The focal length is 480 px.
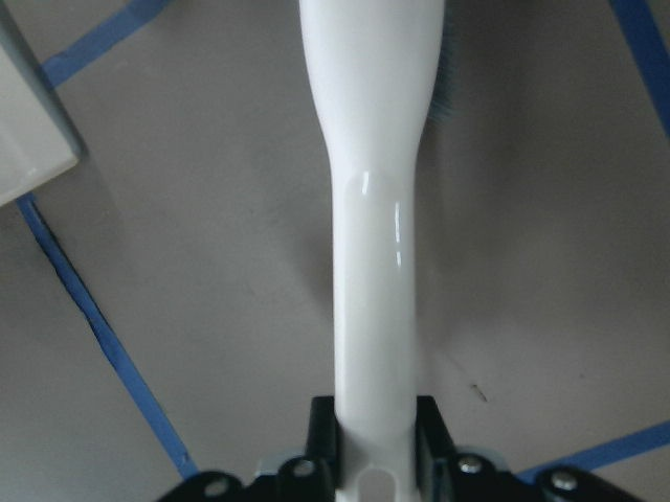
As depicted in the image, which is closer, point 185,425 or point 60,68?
point 60,68

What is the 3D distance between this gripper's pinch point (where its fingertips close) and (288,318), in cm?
6.2

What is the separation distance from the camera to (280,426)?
0.706ft

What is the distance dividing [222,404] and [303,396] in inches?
1.49

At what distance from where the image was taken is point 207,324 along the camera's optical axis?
0.686 feet

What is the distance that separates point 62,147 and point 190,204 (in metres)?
0.058

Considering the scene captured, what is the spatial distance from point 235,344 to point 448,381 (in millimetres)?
92

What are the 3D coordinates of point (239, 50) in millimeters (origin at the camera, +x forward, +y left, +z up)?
(180, 38, 74)

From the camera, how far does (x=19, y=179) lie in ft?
0.671

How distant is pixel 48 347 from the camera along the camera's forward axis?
22.4 centimetres

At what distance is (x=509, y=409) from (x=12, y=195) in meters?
0.229

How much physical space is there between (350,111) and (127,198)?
11.3cm

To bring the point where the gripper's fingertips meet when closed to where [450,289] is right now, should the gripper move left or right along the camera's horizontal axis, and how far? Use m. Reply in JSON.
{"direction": "right", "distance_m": 0.032}

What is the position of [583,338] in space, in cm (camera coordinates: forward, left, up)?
(18.7, -9.4, -3.5)

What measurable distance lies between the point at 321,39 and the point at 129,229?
0.118 metres

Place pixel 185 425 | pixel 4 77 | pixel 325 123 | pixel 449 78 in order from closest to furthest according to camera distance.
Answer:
pixel 325 123, pixel 449 78, pixel 4 77, pixel 185 425

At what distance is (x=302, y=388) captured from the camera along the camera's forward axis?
0.209m

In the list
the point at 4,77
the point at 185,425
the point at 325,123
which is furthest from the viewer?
the point at 185,425

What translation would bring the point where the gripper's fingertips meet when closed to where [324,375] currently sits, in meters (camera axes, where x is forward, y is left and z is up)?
(0.047, 0.018, 0.005)

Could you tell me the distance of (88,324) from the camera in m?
0.218

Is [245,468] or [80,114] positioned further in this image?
[245,468]

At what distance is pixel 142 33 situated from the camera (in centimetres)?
18.3

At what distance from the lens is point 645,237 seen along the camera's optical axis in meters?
0.175

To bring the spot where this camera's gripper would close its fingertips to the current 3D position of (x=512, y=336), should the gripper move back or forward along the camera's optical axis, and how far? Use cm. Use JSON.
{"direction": "forward", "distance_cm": 3.1}

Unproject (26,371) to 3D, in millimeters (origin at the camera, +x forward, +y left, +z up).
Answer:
(230, 150, -59)

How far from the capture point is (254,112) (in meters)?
0.185

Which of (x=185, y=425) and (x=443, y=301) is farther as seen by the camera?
(x=185, y=425)
